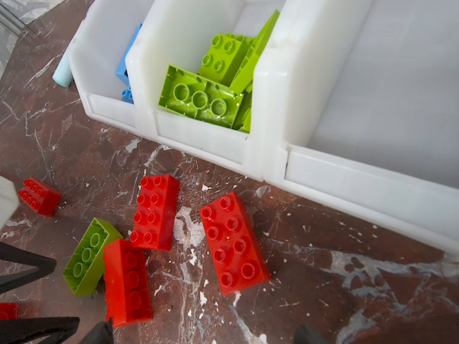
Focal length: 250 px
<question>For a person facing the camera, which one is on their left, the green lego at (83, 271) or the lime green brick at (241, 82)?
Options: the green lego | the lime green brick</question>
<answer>the lime green brick</answer>
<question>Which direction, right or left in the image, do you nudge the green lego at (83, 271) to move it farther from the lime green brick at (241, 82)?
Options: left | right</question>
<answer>left</answer>
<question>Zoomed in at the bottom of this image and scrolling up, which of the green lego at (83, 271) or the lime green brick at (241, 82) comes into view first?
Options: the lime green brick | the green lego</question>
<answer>the green lego</answer>
